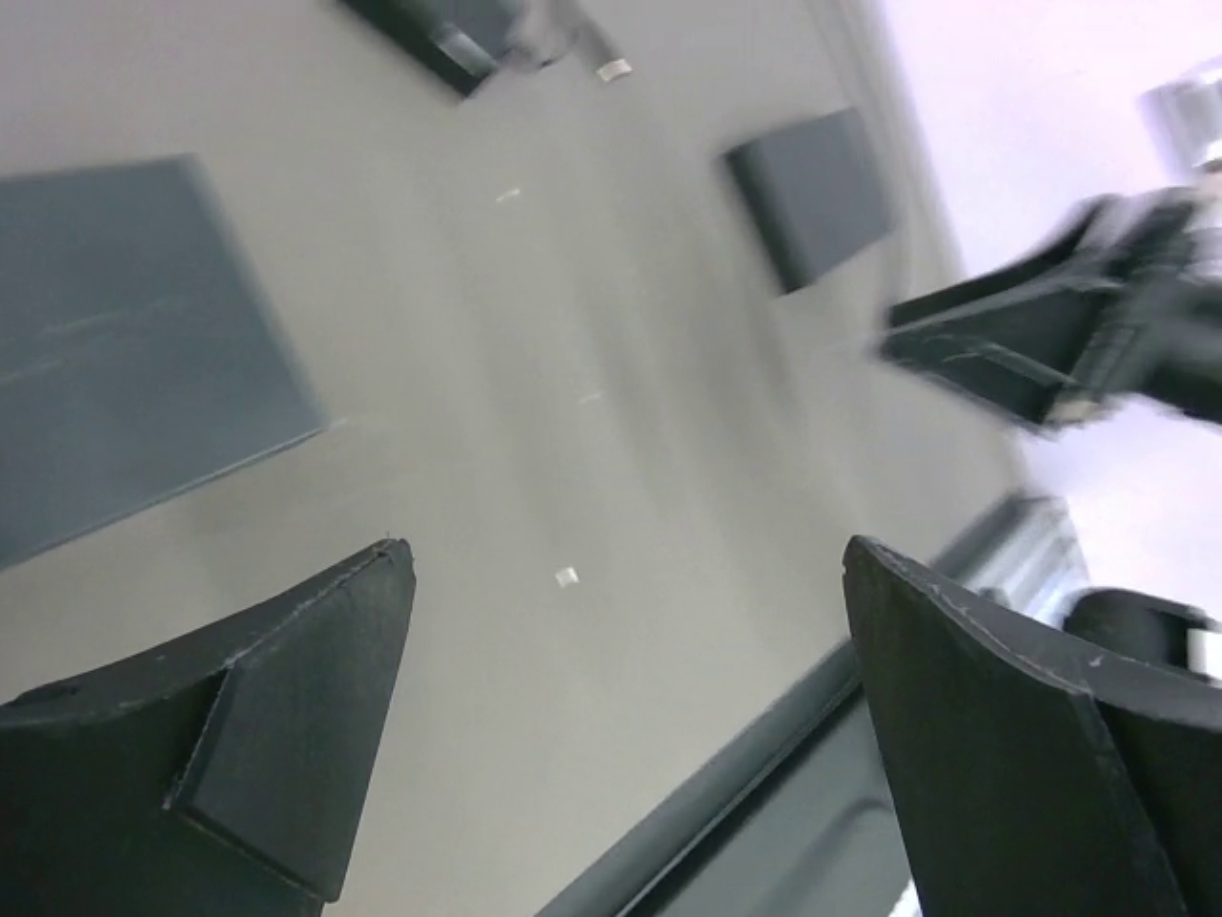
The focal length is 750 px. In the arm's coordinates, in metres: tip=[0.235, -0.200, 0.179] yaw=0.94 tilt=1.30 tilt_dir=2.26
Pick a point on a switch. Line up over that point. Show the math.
Switch: at (136, 356)
Spot straight below the gripper: (325, 626)
Gap right in the image ≈ -0.077 m
Gap up in the image ≈ 0.072 m
Image right, in the arm's axes = (cos(yaw), sin(yaw)) = (cos(0.94), sin(0.94)) = (0.590, 0.808)
Image up, in the arm's axes = (-sin(yaw), cos(yaw)) = (-0.808, 0.590)
Move = gap right × image right + gap up × image up = -0.077 × (0.590, 0.808) + 0.072 × (-0.808, 0.590) = (-0.104, -0.020) m
Goal = tip + move = (0.235, -0.200) + (-0.104, -0.020) = (0.131, -0.220) m
Length of the move = √((-0.104)² + (-0.020)²) = 0.106 m
Lined up before the move (within 0.02 m)? 0.106 ≥ 0.02, so no
